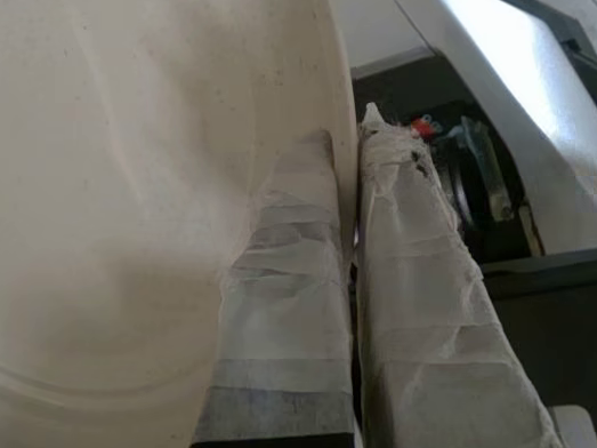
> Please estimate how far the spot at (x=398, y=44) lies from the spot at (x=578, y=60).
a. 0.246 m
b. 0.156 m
b
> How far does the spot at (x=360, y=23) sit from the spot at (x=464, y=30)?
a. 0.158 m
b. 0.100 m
b
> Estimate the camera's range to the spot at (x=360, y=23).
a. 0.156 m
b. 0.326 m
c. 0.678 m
c
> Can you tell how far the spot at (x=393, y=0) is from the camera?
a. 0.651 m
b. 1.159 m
a
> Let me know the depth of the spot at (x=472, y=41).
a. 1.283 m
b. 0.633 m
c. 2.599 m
b
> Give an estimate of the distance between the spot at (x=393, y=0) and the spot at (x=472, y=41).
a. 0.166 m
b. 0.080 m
b
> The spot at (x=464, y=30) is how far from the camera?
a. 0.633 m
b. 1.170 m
a
